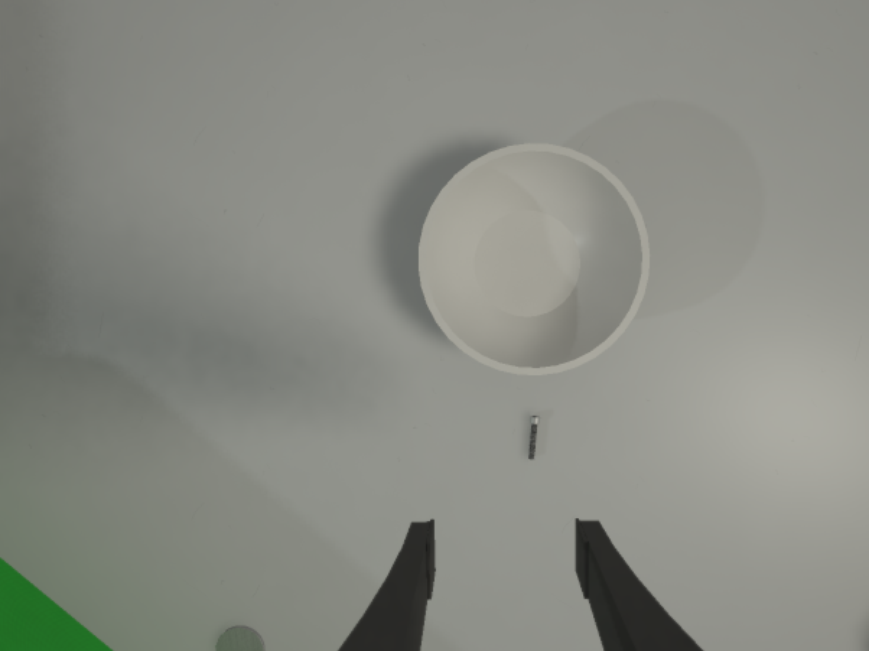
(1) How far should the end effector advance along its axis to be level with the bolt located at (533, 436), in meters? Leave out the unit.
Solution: 0.110
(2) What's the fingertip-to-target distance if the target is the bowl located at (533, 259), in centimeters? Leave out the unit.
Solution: 13.9
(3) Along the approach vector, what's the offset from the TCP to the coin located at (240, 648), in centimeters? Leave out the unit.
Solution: 10.6
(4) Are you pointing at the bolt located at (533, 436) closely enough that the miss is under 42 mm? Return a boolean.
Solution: True
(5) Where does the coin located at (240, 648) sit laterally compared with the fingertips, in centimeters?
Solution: left: 11.9
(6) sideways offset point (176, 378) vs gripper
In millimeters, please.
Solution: left: 147
